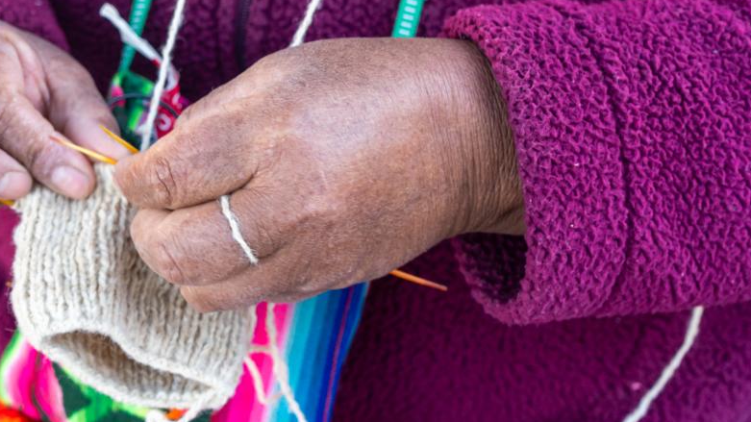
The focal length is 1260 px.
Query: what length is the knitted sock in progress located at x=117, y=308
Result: 10.9cm
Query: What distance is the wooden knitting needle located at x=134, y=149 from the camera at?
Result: 52.4cm
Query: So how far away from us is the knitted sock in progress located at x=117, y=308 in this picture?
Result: 48.2cm
